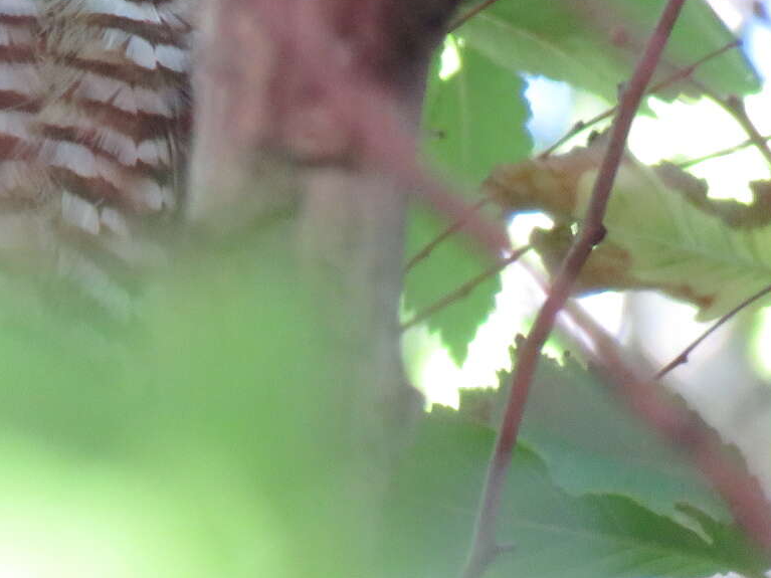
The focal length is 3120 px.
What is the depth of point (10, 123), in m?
0.850
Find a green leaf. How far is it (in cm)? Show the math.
Pixel: (535, 526)
Edges: (394, 497), (761, 571)
Size in the image = √((761 − 394)² + (571 − 497)²) = 374 px
Real size ≈ 8.5 cm
Depth = focal length × real size / size in the image = 3120 × 8.5 / 374 = 70.9 cm
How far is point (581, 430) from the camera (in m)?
0.757
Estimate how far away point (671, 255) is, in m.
0.778
